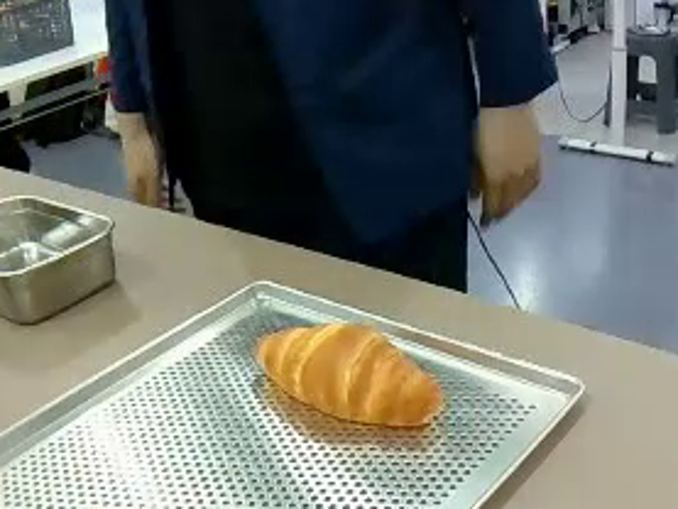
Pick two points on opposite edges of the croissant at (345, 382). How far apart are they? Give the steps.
Physical size ≈ 6.0 cm
Endpoints: (331, 413), (371, 332)
Size in the image = √((371 - 331)² + (413 - 332)²) = 90 px
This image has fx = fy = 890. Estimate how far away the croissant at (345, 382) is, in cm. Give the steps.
Distance from the camera = focal length × physical size / size in the image = 890 × 6.0 / 90 = 59.3 cm
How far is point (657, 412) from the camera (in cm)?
56.0
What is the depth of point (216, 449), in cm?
57.4
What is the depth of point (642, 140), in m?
3.428
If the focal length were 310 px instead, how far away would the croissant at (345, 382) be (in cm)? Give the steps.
Distance from the camera = focal length × physical size / size in the image = 310 × 6.0 / 90 = 20.7 cm
